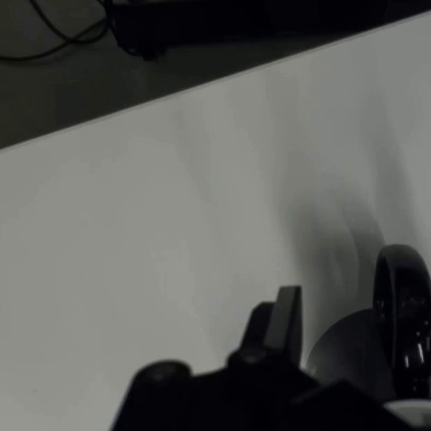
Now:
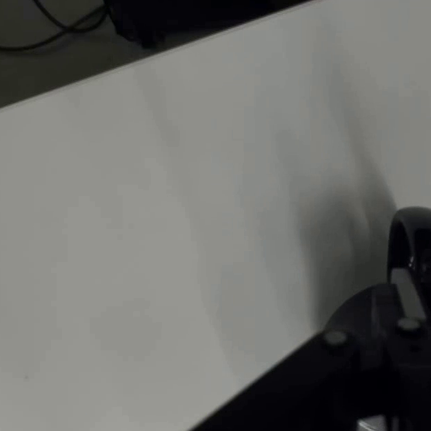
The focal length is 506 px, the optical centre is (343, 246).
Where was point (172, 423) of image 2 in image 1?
out of view
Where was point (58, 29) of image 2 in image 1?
[61, 40]
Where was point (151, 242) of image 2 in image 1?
[154, 264]
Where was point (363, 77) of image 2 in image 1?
[351, 120]
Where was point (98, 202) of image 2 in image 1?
[106, 227]
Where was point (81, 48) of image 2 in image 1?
[83, 60]
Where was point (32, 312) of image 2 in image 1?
[42, 326]
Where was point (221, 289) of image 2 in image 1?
[217, 308]
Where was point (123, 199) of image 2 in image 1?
[129, 225]
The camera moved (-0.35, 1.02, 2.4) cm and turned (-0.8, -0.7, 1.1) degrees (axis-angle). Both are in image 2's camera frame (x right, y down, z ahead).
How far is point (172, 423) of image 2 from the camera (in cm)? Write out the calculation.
In image 1: out of view, so can't triangulate
Depth ≈ 27.8 cm
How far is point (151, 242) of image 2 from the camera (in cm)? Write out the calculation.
In image 1: (154, 264)
Lens distortion: small
With the camera's turn undone = (154, 264) rotated by (0.8, 0.7, -1.1) degrees = (161, 260)
Parallax in y = 260 - 242 = 18 px
Pixels from centre = 260 - 246 = 14 px
Depth = (focal length * move down - pixels from centre * move ahead) / parallax = (506 * 1.02 - 14 * 2.4) / 18 = (516.12 - 33.6) / 18 = 482.52 / 18 = 26.8 cm
